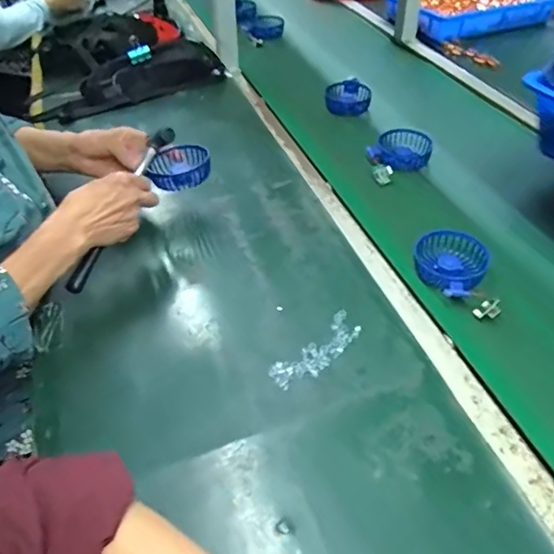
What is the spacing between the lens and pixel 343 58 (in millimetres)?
1744

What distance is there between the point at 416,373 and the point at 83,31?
3.361 ft

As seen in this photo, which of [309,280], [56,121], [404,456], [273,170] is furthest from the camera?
[56,121]

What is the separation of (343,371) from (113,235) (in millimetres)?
309

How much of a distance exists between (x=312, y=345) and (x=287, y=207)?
10.02 inches

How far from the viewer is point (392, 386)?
551mm

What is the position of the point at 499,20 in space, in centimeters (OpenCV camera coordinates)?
(51.5, -59.2, 118.8)

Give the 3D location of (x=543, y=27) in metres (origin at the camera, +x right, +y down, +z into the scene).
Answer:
(0.656, -0.614, 1.268)

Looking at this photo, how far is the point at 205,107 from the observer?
993 millimetres

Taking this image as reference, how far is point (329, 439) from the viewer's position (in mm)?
515

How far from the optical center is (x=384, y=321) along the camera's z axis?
606 mm

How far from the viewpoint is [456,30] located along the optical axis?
116.8 cm

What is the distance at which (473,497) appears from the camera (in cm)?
47.2

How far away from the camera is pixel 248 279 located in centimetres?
67.2

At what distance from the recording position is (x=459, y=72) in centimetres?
109.2

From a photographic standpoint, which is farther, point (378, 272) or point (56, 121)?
point (56, 121)

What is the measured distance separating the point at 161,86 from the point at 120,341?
0.59 meters

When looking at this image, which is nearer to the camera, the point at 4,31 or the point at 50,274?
the point at 50,274

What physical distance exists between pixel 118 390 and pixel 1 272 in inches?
6.84

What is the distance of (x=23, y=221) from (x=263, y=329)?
0.31 meters

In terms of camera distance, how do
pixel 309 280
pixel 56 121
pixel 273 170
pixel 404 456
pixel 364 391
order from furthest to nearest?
pixel 56 121 → pixel 273 170 → pixel 309 280 → pixel 364 391 → pixel 404 456

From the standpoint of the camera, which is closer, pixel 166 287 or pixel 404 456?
pixel 404 456

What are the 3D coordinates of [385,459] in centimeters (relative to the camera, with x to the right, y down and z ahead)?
(10.1, 17.0, 49.9)
